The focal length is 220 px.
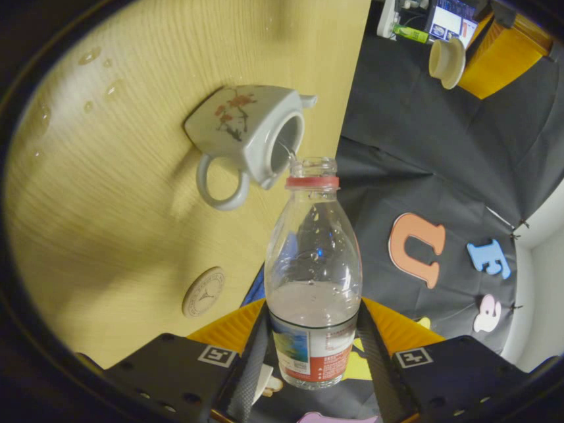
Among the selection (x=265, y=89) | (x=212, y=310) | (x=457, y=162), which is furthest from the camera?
(x=457, y=162)

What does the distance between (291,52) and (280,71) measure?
0.040 meters

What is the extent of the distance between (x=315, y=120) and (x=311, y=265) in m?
0.455

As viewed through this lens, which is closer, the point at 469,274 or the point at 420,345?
the point at 420,345

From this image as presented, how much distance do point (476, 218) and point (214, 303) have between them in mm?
1384

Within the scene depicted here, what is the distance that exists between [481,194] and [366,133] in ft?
2.848

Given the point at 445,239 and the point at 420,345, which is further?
the point at 445,239

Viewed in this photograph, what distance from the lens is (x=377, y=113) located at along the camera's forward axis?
863mm

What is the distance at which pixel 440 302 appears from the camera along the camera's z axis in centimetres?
59.9

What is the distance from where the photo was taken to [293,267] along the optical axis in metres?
0.108

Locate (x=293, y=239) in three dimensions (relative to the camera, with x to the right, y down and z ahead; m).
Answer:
(0.006, 0.017, 0.112)

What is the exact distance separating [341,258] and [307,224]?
2.8cm

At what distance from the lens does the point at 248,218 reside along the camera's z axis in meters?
0.412

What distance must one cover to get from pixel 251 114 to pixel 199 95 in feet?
0.213

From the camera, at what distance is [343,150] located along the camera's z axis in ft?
3.347

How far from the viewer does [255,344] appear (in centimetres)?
8.8

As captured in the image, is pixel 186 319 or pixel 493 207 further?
pixel 493 207

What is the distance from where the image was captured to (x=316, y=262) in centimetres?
10.5

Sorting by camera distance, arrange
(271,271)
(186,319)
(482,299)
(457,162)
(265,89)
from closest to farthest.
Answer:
(271,271) → (265,89) → (186,319) → (482,299) → (457,162)

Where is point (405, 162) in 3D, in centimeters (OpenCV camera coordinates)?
(67.7, -31.3, 99.6)

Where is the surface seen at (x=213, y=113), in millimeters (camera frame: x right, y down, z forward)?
(-60, -90, 150)

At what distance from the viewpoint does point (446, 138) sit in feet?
2.493

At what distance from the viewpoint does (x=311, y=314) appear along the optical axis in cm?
10.0
